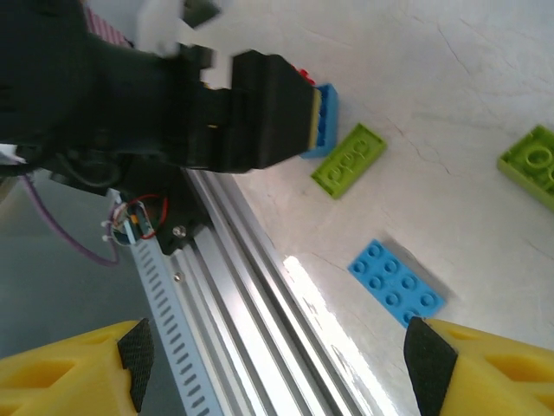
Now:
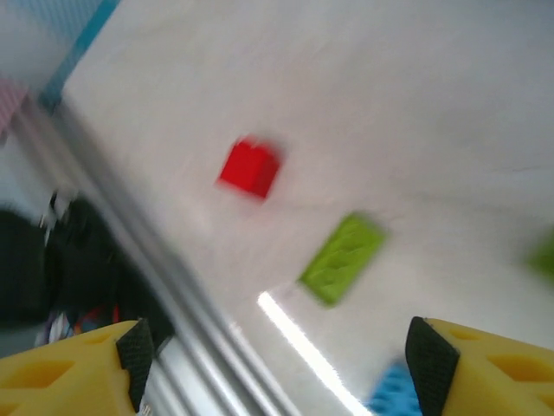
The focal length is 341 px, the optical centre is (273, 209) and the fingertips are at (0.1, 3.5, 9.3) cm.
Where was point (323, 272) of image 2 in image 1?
[332, 172]
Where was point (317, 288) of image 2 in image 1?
[326, 184]
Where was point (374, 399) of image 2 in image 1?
[354, 262]
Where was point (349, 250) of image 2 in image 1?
[355, 155]
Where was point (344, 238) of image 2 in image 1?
[351, 145]
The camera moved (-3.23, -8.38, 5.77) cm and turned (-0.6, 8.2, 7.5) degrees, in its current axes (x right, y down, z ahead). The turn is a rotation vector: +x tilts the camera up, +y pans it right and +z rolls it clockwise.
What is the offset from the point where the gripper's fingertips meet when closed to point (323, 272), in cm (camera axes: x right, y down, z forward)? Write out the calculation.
In image 1: (332, 172)
Lens distortion: small
Corrected for the turn = (332, 172) rotated by (0.6, -8.2, -7.5) degrees = (277, 165)
Shift in y = 165 - 272 = -107 px
Pixels from centre = 165 - 209 = -44 px
Depth = (focal length * move down - pixels from centre * move ahead) / shift = (341 * (-8.38) - (-44) * 5.77) / (-107) = (-2857.58 - (-253.88)) / (-107) = -2603.7 / (-107) = 24.3 cm
Right of the camera = (x - centre x) * depth / focal length = (323 - 273) * 24.3 / 341 = 3.6 cm
Down from the camera = (y - centre y) * depth / focal length = (272 - 209) * 24.3 / 341 = 4.5 cm
Offset = (right, down, depth) - fingertips = (3.6, 4.5, 24.3) - (0.1, 3.5, 9.3) = (3.5, 1.0, 15.0) cm
Between the fingers? no
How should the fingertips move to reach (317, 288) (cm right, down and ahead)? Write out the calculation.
In image 1: (326, 184)
Lens distortion: small
Corrected for the turn = (326, 184) rotated by (0.6, -8.2, -7.5) degrees = (273, 177)
Shift in y = 177 - 288 = -111 px
Pixels from centre = 177 - 209 = -32 px
Depth = (focal length * move down - pixels from centre * move ahead) / shift = (341 * (-8.38) - (-32) * 5.77) / (-111) = (-2857.58 - (-184.64)) / (-111) = -2672.94 / (-111) = 24.1 cm
Right of the camera = (x - centre x) * depth / focal length = (317 - 273) * 24.1 / 341 = 3.1 cm
Down from the camera = (y - centre y) * depth / focal length = (288 - 209) * 24.1 / 341 = 5.6 cm
Offset = (right, down, depth) - fingertips = (3.1, 5.6, 24.1) - (0.1, 3.5, 9.3) = (3.0, 2.1, 14.8) cm
Between the fingers? no
